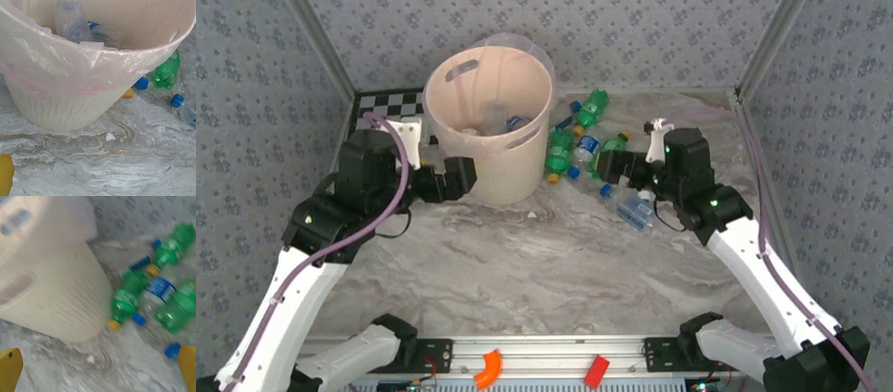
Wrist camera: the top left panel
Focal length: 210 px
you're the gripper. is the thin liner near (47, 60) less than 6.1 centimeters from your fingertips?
No.

